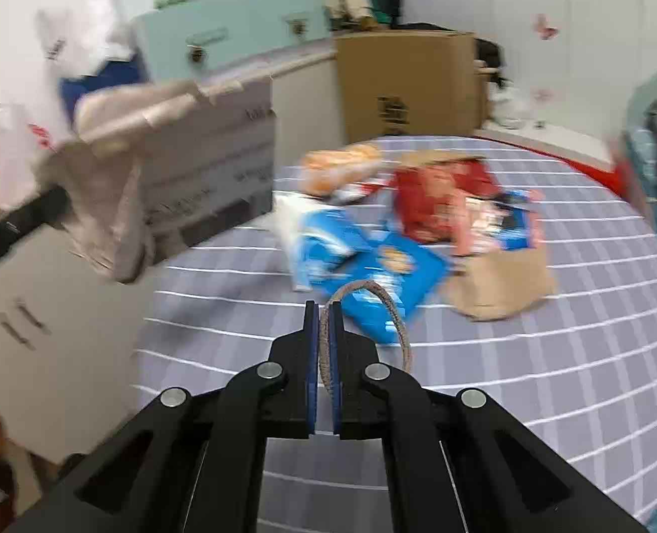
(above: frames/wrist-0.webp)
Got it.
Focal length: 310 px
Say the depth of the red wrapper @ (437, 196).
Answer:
About 26.0 cm.
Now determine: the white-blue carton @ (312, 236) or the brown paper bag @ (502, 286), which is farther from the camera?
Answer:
The white-blue carton.
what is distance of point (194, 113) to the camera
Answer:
About 12.6 cm.
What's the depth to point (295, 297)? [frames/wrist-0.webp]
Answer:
About 25.7 cm.
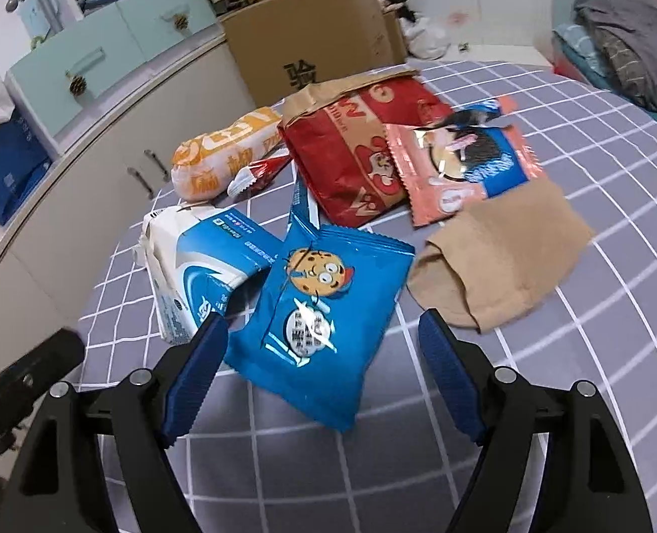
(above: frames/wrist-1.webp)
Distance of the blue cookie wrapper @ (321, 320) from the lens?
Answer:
About 12.6 cm.
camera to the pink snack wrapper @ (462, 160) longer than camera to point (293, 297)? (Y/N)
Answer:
Y.
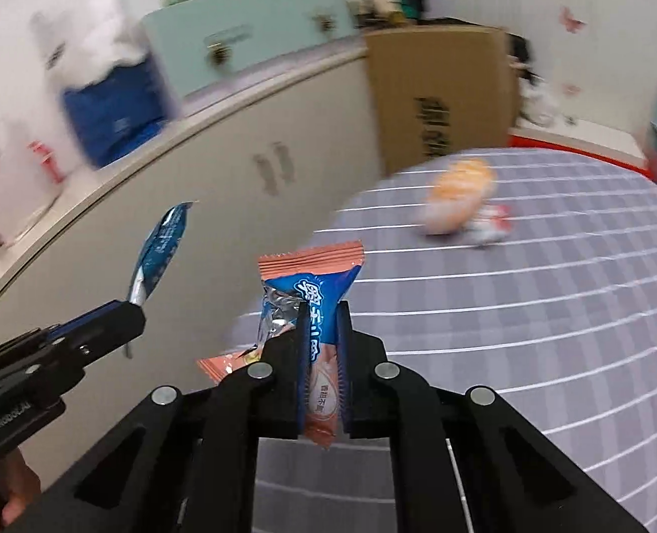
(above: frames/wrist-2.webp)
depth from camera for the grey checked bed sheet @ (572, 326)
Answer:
About 17.2 cm.
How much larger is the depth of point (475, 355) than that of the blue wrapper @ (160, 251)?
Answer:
About 3.8 cm.
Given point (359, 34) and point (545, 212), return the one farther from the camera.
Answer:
Point (359, 34).
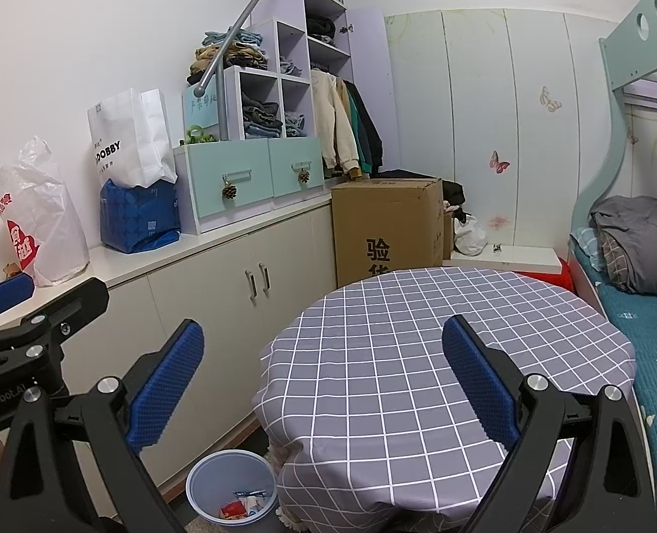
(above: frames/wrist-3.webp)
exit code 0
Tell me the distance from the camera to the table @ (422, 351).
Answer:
About 42.4 cm.
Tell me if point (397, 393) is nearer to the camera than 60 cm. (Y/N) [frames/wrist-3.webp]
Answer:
Y.
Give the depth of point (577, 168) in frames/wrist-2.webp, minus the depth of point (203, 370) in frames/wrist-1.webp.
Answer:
19.8 cm.
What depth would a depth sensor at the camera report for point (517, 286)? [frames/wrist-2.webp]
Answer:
About 21.1 cm.
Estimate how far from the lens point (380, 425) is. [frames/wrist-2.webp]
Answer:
About 6.9 cm.
